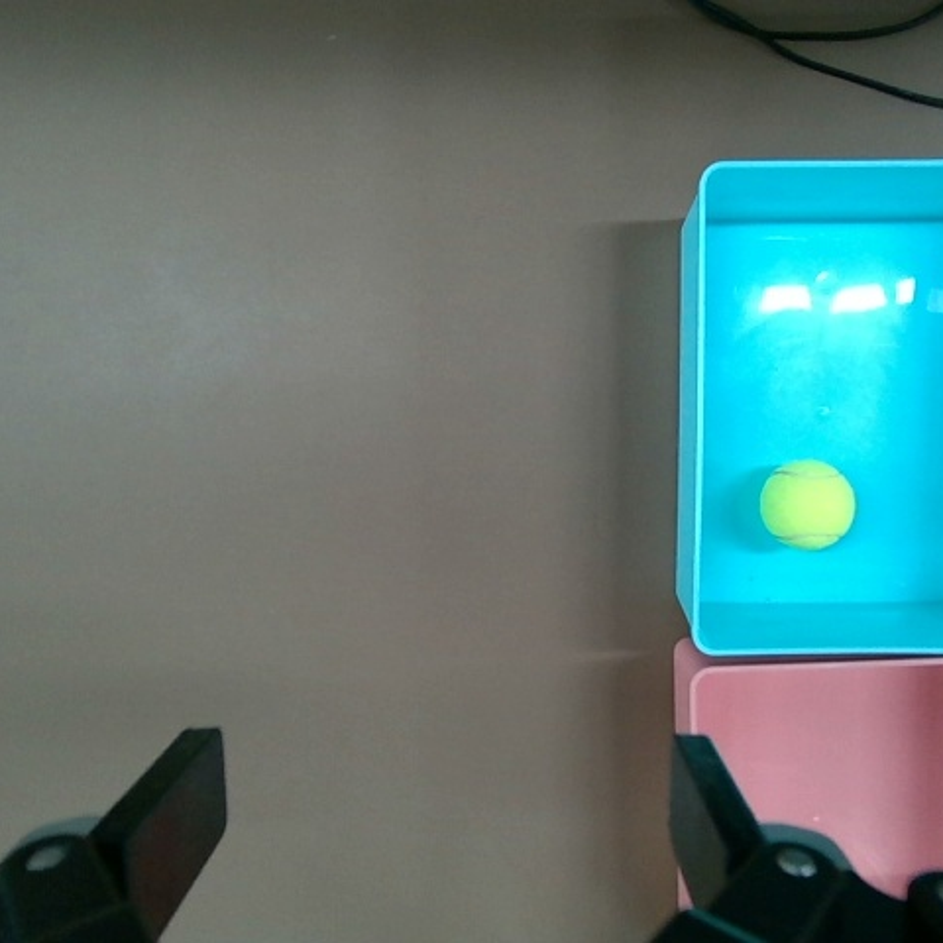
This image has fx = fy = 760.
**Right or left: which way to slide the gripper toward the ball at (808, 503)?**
right

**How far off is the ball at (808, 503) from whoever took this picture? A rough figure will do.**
0.53m

